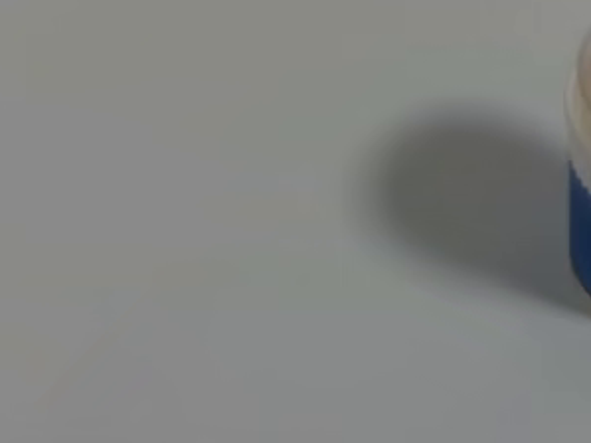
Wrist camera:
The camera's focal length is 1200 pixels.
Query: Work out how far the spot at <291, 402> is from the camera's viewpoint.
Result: 38.9cm
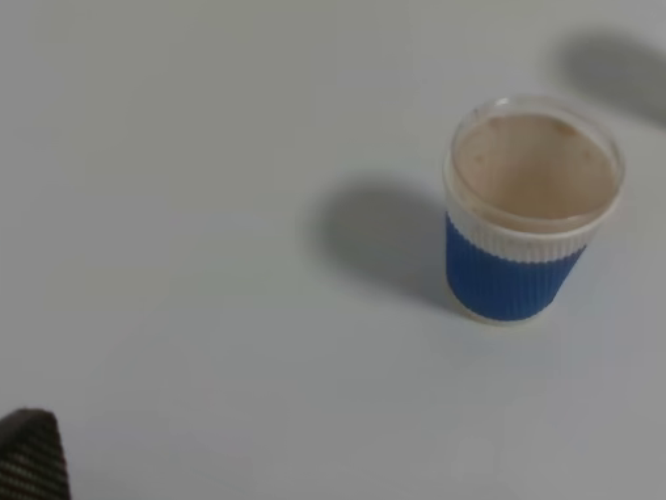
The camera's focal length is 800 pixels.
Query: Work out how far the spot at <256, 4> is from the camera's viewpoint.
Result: 57.6cm
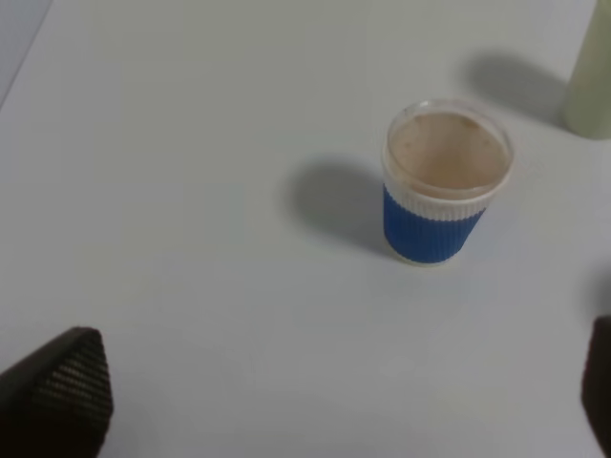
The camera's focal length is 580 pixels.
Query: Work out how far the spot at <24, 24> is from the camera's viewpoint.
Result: 55.1cm
